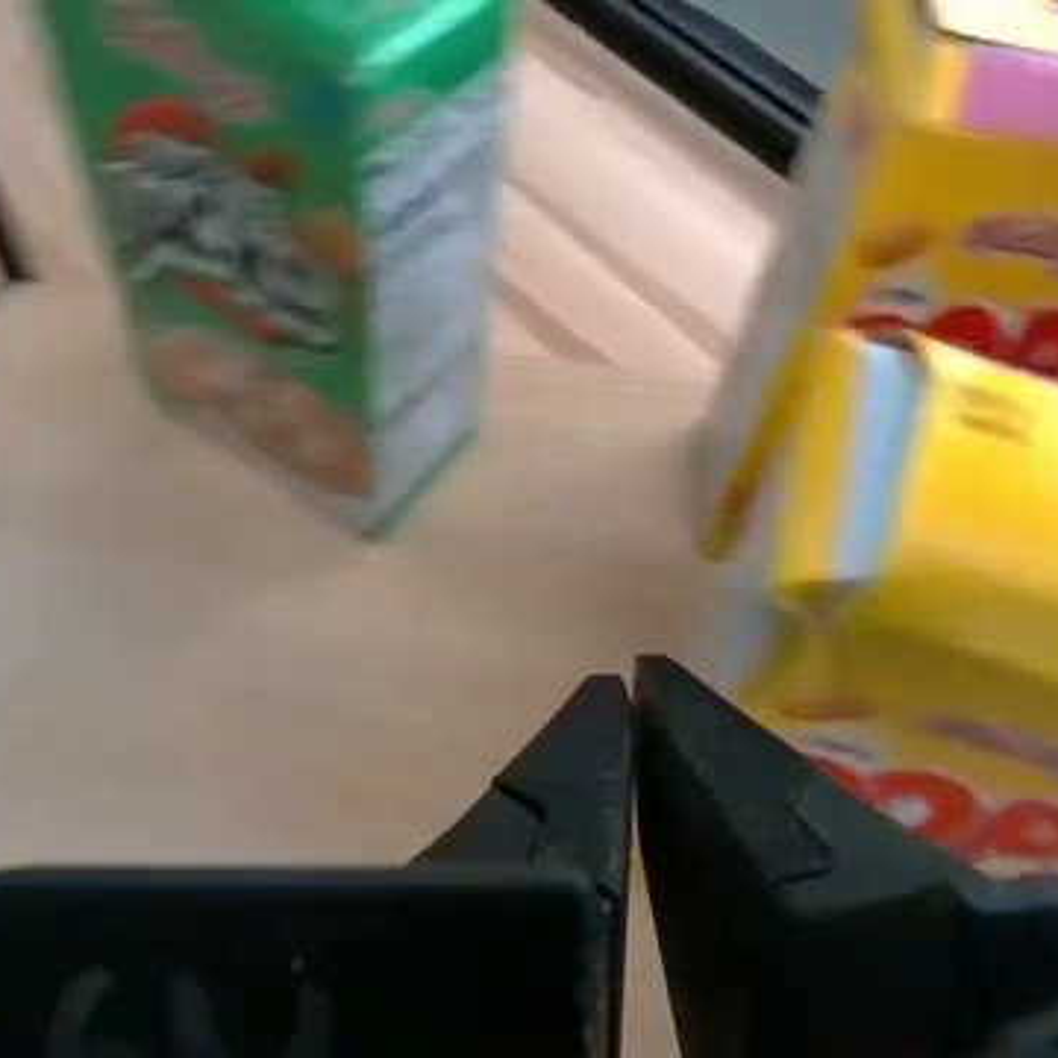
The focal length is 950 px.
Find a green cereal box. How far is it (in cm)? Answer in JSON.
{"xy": [280, 119], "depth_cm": 14.7}
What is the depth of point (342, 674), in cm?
21.0
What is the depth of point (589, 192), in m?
0.373
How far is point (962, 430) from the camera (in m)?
0.091
